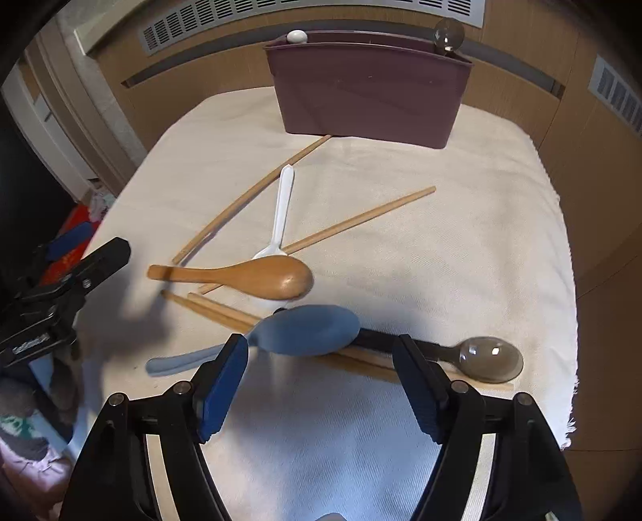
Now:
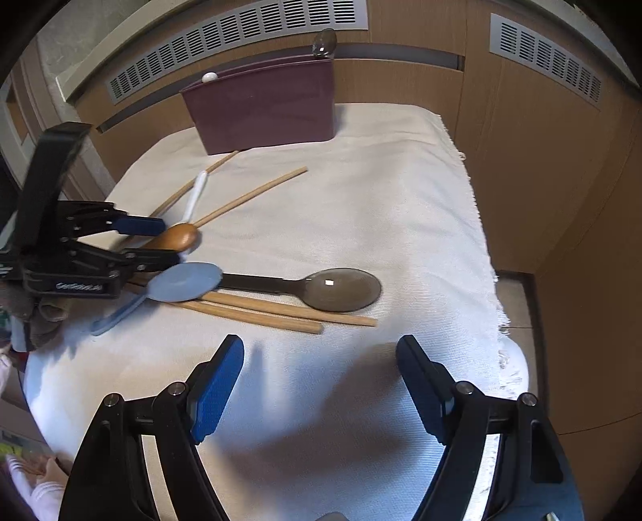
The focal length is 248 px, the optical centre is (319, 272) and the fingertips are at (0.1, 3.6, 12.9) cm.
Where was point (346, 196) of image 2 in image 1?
[480, 239]
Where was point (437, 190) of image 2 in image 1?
[552, 248]
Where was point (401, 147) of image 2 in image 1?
[520, 184]
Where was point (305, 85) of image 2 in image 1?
[434, 81]
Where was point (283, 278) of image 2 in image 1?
[438, 343]
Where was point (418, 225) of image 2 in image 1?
[544, 292]
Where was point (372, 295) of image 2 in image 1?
[518, 368]
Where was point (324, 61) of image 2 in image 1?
[462, 62]
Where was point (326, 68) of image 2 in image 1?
[462, 70]
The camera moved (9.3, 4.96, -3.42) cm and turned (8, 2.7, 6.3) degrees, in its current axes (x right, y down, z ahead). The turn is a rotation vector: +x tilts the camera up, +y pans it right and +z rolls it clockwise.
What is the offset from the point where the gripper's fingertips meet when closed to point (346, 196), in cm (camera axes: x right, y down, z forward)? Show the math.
In image 1: (480, 239)
Lens distortion: too large to triangulate
Depth ~ 20.4 cm
Right of the camera ~ 2.3 cm
Down from the camera ~ -6.5 cm
From the fingertips = (right, down, depth) - fingertips = (2.3, -6.5, 20.4) - (0.1, 3.6, 12.9) = (2.2, -10.1, 7.5) cm
Between the fingers? no
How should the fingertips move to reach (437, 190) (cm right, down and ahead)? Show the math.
In image 1: (552, 248)
Lens distortion: too large to triangulate
Depth ~ 18.9 cm
Right of the camera ~ 10.2 cm
Down from the camera ~ -7.1 cm
From the fingertips = (right, down, depth) - fingertips = (10.2, -7.1, 18.9) - (0.1, 3.6, 12.9) = (10.1, -10.7, 6.0) cm
Between the fingers? no
